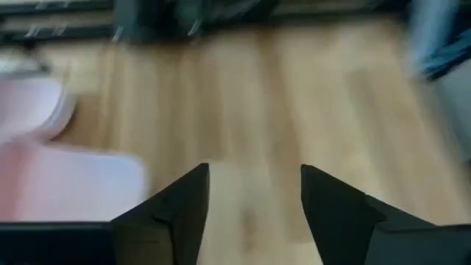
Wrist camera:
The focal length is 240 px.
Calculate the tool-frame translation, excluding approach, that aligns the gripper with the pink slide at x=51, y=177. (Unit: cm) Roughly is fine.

left by 23 centimeters and down by 8 centimeters

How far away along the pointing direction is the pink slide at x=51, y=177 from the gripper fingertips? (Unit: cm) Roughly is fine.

14 centimeters

